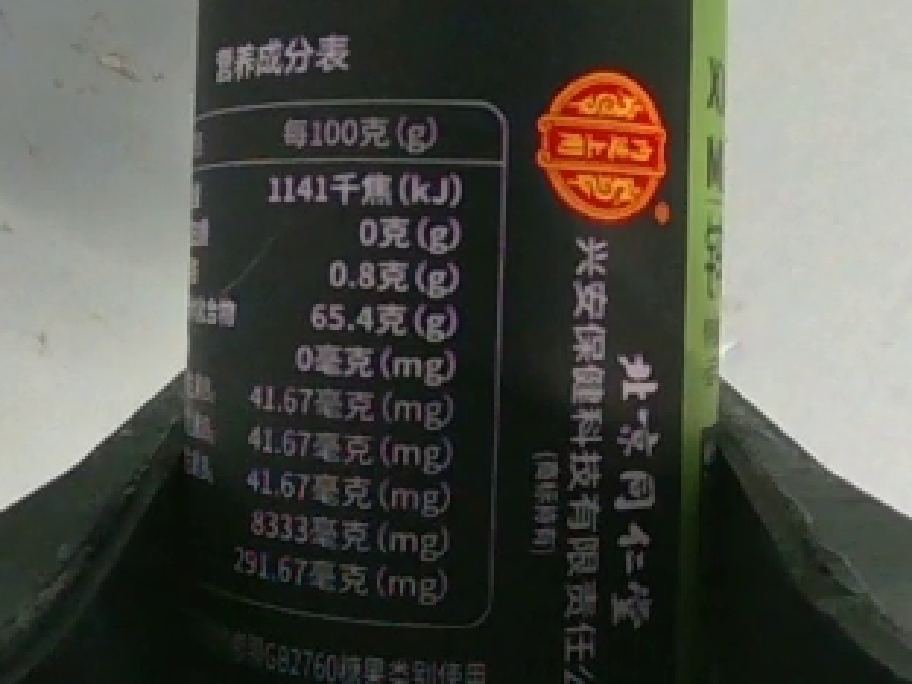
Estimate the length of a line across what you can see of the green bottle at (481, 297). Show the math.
Physical size ≈ 4.4 cm
Edge pixels: (193, 290), (716, 304)
Apparent size = √((716 − 193)² + (304 − 290)²) = 523 px
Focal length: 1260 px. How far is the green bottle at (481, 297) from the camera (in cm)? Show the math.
Depth = focal length × physical size ÷ apparent size = 1260 × 4.4 ÷ 523 = 10.6 cm
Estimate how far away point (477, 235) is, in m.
0.096
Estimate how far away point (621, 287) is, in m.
0.100
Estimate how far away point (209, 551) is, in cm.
10.4
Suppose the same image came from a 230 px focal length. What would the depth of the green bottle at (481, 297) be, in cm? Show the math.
Depth = focal length × physical size ÷ apparent size = 230 × 4.4 ÷ 523 = 1.9 cm
